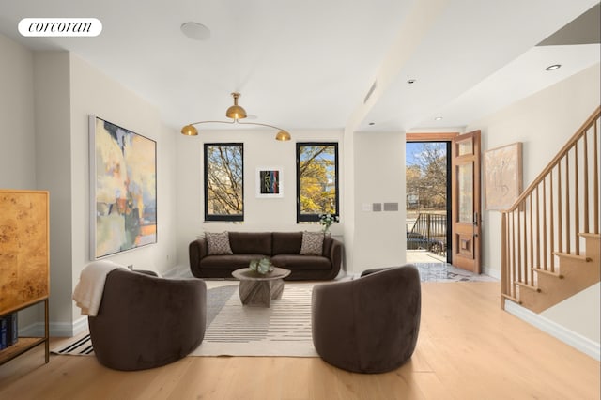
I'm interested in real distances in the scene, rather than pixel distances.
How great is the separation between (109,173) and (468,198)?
17.7ft

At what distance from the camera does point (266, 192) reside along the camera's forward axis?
5.46 m

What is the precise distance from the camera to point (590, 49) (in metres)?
0.48

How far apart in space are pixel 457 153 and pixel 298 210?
121 inches

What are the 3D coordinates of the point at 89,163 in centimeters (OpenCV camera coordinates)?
(-210, -36, 295)

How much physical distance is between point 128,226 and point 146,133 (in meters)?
1.33

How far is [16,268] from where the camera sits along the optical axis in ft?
6.86

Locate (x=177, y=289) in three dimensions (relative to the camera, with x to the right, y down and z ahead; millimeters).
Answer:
(-925, 677, 2240)

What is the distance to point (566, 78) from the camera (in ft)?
2.22

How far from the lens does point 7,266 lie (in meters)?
2.04

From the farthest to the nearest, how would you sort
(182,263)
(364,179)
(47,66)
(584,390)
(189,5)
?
(182,263)
(364,179)
(47,66)
(189,5)
(584,390)

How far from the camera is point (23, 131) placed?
8.61ft

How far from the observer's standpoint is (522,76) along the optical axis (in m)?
1.53

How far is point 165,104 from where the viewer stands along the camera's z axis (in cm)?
415

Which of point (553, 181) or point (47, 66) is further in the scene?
point (47, 66)

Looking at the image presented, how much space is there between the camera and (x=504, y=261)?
336 cm

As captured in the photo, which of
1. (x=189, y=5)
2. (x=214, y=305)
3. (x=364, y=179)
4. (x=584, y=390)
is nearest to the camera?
(x=584, y=390)

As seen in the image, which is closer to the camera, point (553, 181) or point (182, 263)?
point (553, 181)

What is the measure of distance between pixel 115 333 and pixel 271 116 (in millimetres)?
3566

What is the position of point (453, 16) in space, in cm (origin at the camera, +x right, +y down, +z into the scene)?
(87, -105, 170)

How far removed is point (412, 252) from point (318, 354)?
5373 mm

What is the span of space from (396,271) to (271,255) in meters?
3.22
